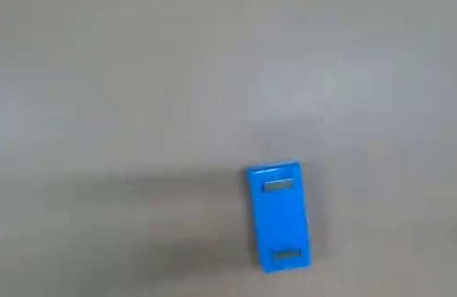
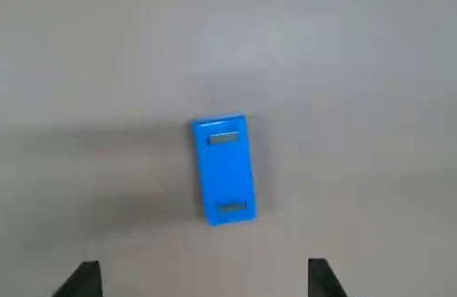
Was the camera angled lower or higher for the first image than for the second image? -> higher
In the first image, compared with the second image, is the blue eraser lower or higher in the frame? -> lower
